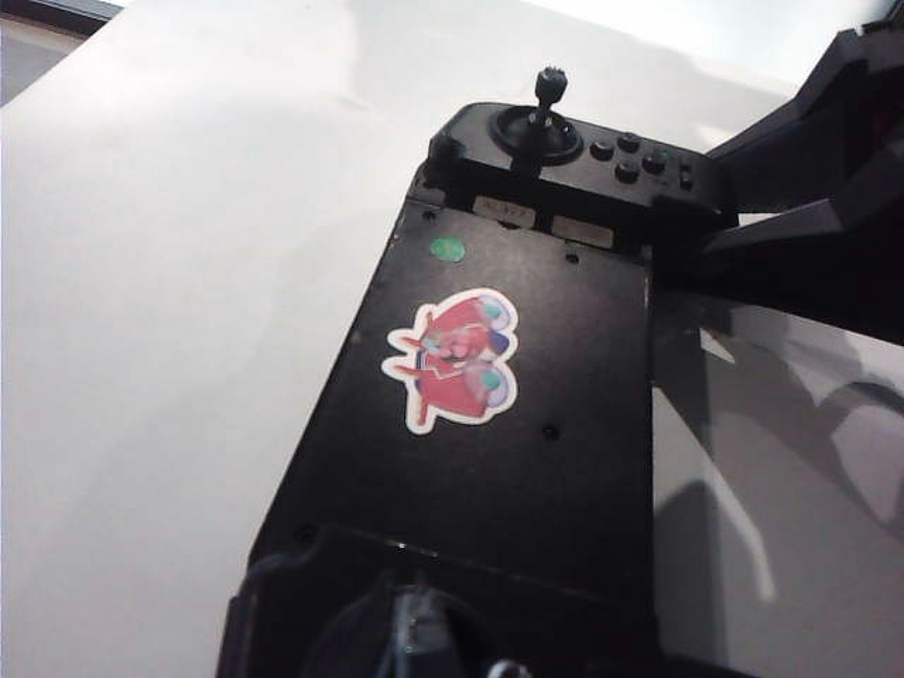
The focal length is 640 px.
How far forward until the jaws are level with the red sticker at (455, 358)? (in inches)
2.9
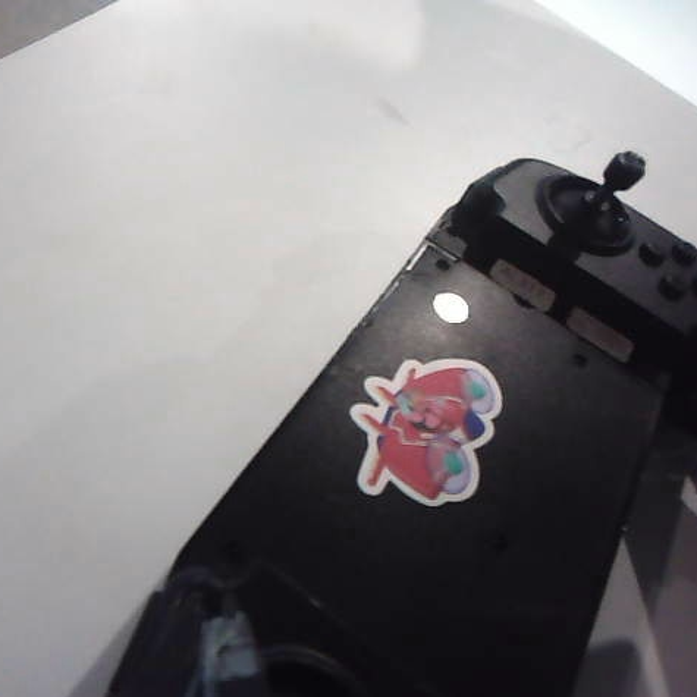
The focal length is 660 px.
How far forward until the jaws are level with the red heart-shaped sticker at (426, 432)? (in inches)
2.5
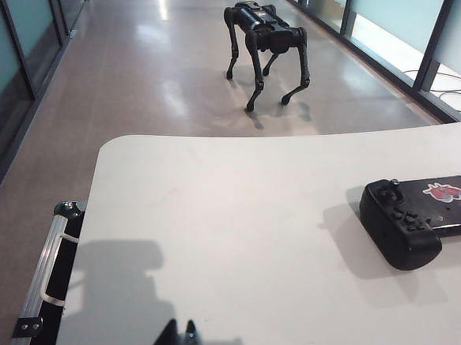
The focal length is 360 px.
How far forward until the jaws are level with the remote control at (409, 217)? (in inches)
9.6
